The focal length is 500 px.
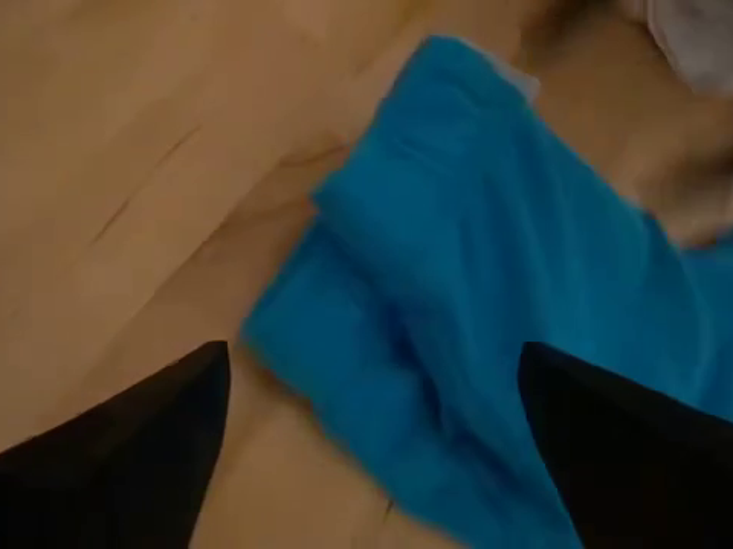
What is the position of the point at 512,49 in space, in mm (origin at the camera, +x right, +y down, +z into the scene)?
(72, -112, 252)

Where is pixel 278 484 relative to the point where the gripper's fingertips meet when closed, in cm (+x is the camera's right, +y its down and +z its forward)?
(-2.8, 4.3, 3.5)

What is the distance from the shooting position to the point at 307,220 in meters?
0.178

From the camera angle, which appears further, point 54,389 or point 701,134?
point 701,134

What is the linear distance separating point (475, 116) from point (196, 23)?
4.51 inches

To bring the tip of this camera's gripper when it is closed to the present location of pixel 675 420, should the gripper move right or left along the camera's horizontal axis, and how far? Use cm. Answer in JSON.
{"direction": "right", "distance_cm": 4.2}

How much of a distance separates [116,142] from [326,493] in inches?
5.20

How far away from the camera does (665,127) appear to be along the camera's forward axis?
27.6 cm

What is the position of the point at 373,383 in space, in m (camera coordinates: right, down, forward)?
(0.002, 0.035, 0.161)

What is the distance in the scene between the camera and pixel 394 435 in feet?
0.524

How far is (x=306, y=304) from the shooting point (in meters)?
0.159

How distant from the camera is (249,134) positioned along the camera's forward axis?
0.592ft

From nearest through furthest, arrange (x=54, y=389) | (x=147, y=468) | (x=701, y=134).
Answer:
1. (x=147, y=468)
2. (x=54, y=389)
3. (x=701, y=134)

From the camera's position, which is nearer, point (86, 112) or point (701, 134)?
point (86, 112)

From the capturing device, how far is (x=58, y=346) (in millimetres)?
134

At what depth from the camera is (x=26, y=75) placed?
0.156 m

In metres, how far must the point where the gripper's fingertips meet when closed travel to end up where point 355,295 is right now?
0.054

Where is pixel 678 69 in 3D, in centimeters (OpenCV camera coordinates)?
(17.8, -11.8, 29.7)

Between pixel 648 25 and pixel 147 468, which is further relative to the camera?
pixel 648 25

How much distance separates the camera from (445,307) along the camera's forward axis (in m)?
0.150

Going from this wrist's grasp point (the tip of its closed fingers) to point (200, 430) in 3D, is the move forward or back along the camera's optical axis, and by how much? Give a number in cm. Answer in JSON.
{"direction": "back", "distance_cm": 2.4}

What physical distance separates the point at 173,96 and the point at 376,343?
0.114 meters

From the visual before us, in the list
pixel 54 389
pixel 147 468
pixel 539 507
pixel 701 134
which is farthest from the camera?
pixel 701 134

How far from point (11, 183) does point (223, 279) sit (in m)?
0.071

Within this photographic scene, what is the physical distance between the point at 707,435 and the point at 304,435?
0.109m

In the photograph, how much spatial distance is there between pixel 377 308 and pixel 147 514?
0.345ft

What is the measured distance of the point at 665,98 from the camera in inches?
11.26
